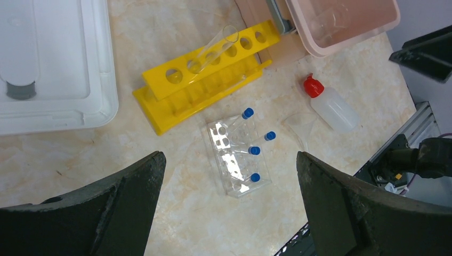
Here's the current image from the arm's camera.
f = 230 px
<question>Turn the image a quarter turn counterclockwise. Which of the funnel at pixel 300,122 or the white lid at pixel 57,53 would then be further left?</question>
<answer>the white lid</answer>
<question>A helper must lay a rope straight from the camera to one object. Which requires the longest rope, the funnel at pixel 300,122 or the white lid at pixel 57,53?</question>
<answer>the funnel</answer>
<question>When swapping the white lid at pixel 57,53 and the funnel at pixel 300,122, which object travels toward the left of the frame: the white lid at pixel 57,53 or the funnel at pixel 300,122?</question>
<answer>the funnel</answer>
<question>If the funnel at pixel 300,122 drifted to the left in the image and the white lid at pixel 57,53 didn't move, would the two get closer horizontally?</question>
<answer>yes</answer>
